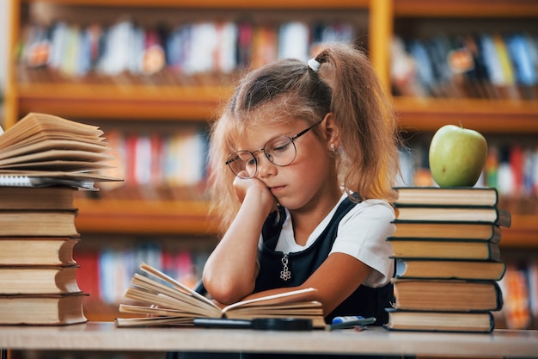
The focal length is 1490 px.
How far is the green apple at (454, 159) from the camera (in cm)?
212.7
